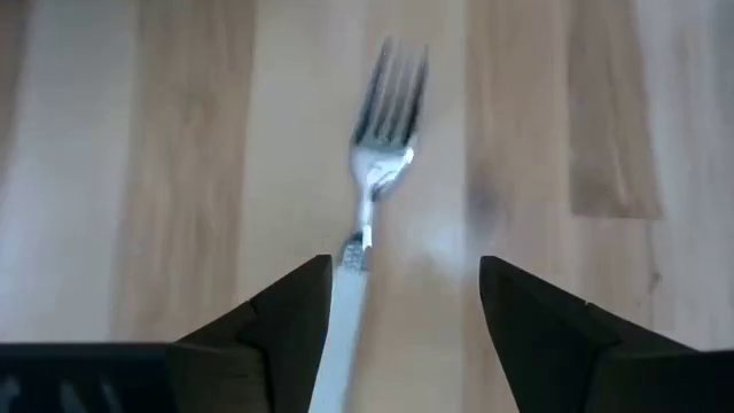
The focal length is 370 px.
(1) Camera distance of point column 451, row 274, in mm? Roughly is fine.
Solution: 150 mm
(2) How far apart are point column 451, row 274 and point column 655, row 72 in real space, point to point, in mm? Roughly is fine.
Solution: 131 mm
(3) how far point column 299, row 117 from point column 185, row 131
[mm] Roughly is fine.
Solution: 48 mm
